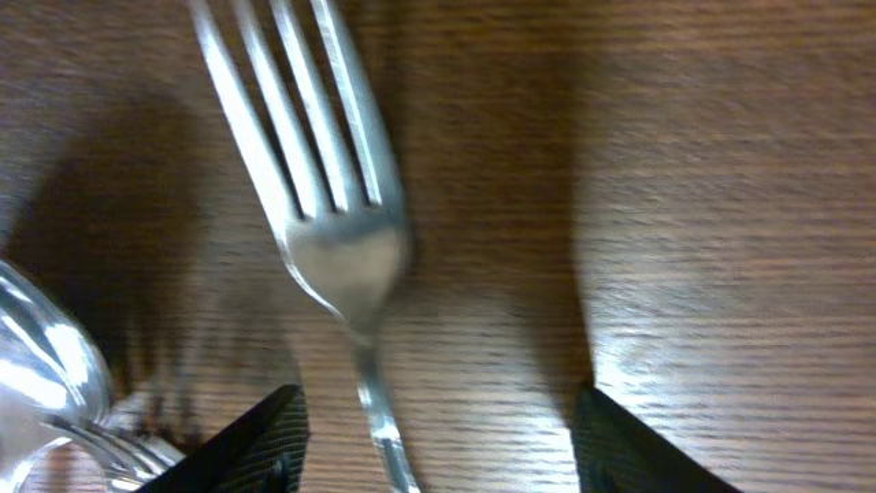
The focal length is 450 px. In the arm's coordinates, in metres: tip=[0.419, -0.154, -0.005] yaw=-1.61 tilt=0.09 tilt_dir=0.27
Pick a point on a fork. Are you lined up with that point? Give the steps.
Fork: at (336, 240)
Going straight down, the gripper lands at: (433, 398)
Error right in the picture: about -0.019 m
Error up in the picture: about 0.036 m
Picture right, in the arm's axes = (cos(yaw), sin(yaw)) = (cos(-1.61), sin(-1.61)) = (-0.039, -0.999)
Picture up, in the arm's axes = (-sin(yaw), cos(yaw)) = (0.999, -0.039)
Move = error right * picture right + error up * picture up = -0.019 * (-0.039, -0.999) + 0.036 * (0.999, -0.039) = (0.037, 0.018) m
Target = tip + move = (0.419, -0.154) + (0.037, 0.018) = (0.456, -0.136) m
Length of the move = sqrt(0.037^2 + 0.018^2) = 0.041 m
Lined up (within 0.02 m)? 0.041 >= 0.02, so no
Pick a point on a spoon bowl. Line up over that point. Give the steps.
Spoon bowl: at (41, 370)
Going straight down, the gripper lands at: (433, 398)
Error right in the picture: about -0.078 m
Error up in the picture: about 0.011 m
Picture right, in the arm's axes = (cos(yaw), sin(yaw)) = (cos(-1.61), sin(-1.61)) = (-0.039, -0.999)
Picture up, in the arm's axes = (-sin(yaw), cos(yaw)) = (0.999, -0.039)
Move = error right * picture right + error up * picture up = -0.078 * (-0.039, -0.999) + 0.011 * (0.999, -0.039) = (0.014, 0.077) m
Target = tip + move = (0.419, -0.154) + (0.014, 0.077) = (0.433, -0.077) m
Length of the move = sqrt(0.014^2 + 0.077^2) = 0.078 m
Lined up before moving (within 0.02 m)? 0.078 >= 0.02, so no
